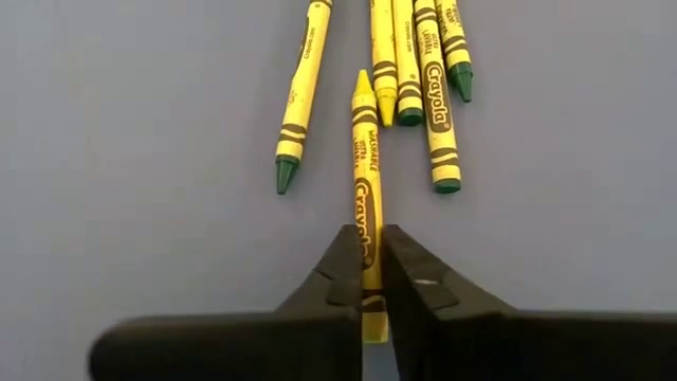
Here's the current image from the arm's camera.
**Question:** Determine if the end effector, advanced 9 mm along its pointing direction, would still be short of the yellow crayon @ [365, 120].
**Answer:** Yes

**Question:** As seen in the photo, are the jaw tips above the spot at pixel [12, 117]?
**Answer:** No.

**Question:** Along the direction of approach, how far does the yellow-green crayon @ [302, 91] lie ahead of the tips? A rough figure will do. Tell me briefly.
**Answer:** 28 mm.

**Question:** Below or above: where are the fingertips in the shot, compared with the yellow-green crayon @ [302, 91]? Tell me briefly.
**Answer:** The fingertips appear below the yellow-green crayon @ [302, 91] in the shot.

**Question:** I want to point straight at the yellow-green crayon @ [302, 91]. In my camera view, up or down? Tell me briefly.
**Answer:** Shift up, then it points at the yellow-green crayon @ [302, 91].

